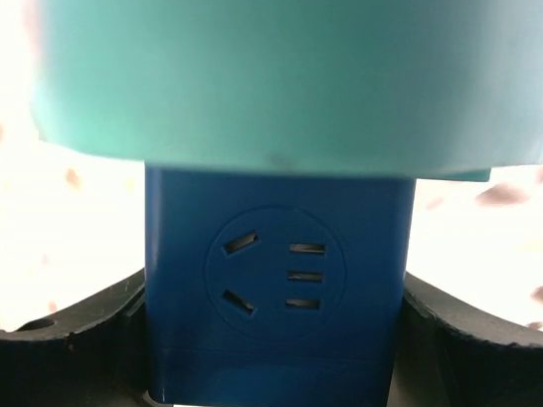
Q: Is the spot at pixel [110, 31] further away from the camera than the spot at pixel [534, 282]?
A: No.
Q: Please identify which of the spot at pixel [183, 261] and the spot at pixel [22, 65] is nearest the camera.
A: The spot at pixel [183, 261].
Q: How far does the spot at pixel [110, 31] sit from the spot at pixel [306, 126]?
A: 40 millimeters.
Q: Estimate the distance that separates the spot at pixel [0, 301] and the spot at pixel [22, 65].
A: 254 millimeters.
